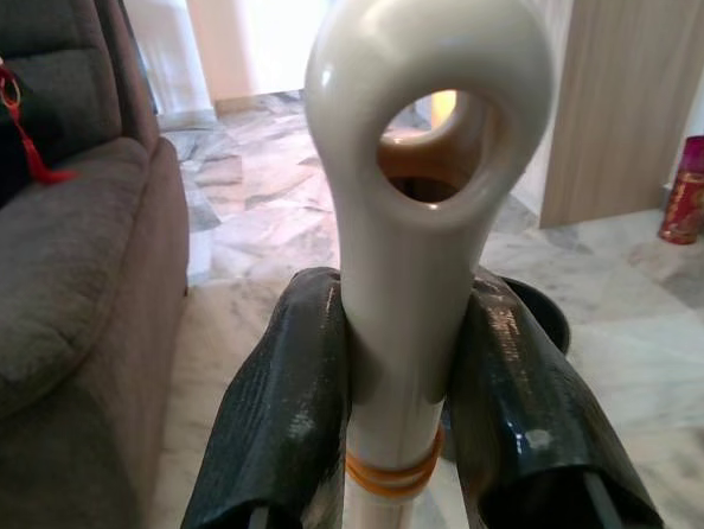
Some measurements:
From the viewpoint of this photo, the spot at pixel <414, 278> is 2.6 in away.
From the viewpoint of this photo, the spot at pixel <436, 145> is 2.7 in away.
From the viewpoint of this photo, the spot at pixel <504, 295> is 3.0 in away.
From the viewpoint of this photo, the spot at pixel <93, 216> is 31.8 in away.
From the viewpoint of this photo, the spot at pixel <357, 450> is 3.9 in away.
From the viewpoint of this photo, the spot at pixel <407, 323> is 2.8 in away.
